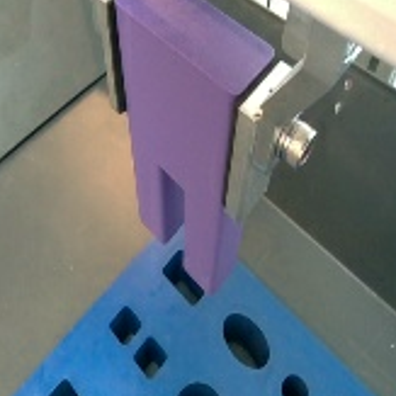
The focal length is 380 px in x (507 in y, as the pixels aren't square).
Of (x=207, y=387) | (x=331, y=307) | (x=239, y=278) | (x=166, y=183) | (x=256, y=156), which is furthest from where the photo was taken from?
(x=331, y=307)

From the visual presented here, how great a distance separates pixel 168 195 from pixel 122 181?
327 millimetres

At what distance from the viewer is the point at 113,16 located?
0.432 ft

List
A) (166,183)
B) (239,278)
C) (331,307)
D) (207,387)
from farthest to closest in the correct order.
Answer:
(331,307)
(239,278)
(207,387)
(166,183)

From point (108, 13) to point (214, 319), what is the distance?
0.261 metres

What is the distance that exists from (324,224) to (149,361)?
226 mm

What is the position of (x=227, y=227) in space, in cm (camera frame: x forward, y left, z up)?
(15.0, -1.1, -0.9)

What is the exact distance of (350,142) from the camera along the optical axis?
0.376 meters

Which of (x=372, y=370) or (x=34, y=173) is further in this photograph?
(x=34, y=173)

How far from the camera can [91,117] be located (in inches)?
21.27

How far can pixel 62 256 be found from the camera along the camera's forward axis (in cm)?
42.9

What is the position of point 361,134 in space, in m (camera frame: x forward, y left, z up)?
(0.366, -0.149, 0.043)

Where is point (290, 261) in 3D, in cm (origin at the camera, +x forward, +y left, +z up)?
(44.3, -10.5, -5.5)

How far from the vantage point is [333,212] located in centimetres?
42.4

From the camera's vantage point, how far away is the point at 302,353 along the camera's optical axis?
34.0 cm

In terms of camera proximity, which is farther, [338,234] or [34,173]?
[34,173]

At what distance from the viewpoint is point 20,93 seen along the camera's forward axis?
1.691 feet

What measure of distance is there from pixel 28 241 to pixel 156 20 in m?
0.375

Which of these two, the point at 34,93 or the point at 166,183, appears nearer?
the point at 166,183

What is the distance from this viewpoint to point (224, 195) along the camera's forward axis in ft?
0.443

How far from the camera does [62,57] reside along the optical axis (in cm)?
55.4

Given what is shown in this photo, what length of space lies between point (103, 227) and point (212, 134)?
35.2 cm

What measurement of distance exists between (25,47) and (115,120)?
149mm
